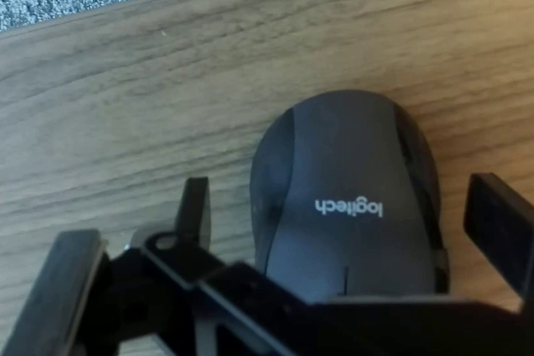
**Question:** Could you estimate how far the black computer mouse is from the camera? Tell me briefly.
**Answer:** It's roughly 15.0 cm from the lens.

